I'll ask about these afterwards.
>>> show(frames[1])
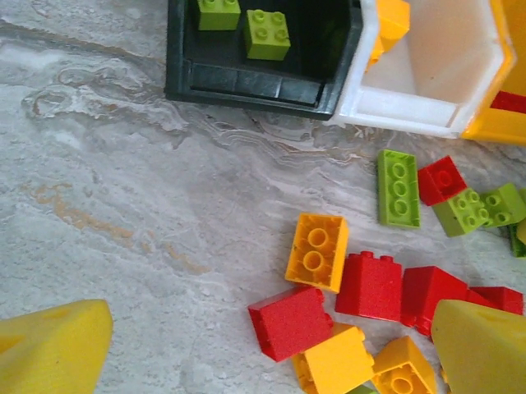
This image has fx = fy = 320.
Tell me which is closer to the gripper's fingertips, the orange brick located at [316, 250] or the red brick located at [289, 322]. The red brick
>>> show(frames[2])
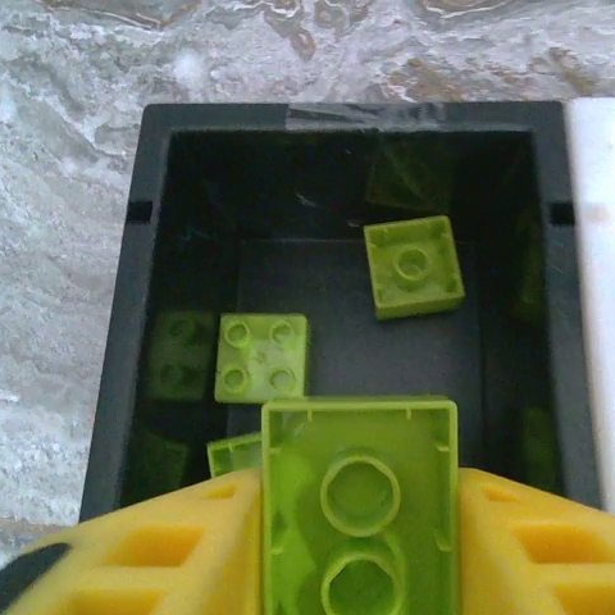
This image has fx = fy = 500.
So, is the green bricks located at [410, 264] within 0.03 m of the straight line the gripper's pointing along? Yes
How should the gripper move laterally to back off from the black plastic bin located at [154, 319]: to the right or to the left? Right
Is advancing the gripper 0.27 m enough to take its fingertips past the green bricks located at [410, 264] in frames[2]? Yes
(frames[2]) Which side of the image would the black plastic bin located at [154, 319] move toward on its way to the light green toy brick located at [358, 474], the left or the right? Right
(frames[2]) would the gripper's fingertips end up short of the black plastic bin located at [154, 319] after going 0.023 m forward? Yes
